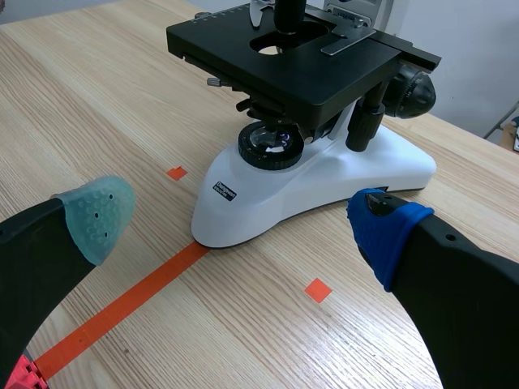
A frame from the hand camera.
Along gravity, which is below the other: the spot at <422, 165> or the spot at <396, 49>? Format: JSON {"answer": "spot at <422, 165>"}
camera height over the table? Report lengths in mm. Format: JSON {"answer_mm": 284}
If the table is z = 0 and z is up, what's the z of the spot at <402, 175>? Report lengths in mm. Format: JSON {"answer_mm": 36}
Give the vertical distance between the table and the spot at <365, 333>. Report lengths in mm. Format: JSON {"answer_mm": 0}
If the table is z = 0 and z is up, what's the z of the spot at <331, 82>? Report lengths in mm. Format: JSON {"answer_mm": 187}
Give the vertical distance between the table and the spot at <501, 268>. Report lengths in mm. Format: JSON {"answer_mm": 231}
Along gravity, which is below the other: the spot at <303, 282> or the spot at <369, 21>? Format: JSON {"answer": "spot at <303, 282>"}
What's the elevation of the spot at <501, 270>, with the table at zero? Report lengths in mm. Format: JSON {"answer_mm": 231}
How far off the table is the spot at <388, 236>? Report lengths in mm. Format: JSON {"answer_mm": 205}
